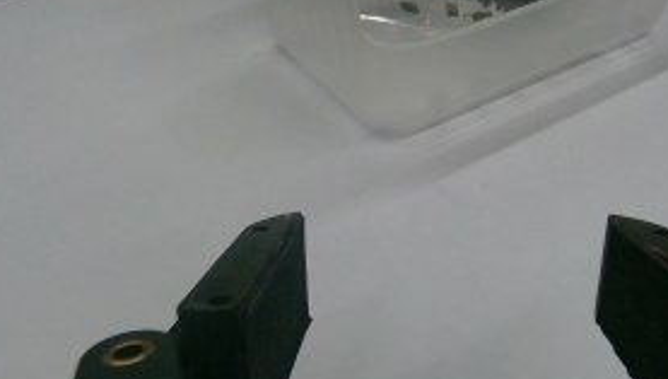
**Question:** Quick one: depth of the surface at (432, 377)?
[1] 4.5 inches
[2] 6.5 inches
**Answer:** [2] 6.5 inches

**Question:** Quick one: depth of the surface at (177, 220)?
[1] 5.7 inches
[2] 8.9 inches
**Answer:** [2] 8.9 inches

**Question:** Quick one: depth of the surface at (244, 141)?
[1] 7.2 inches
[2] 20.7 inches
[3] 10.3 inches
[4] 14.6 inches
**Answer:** [3] 10.3 inches

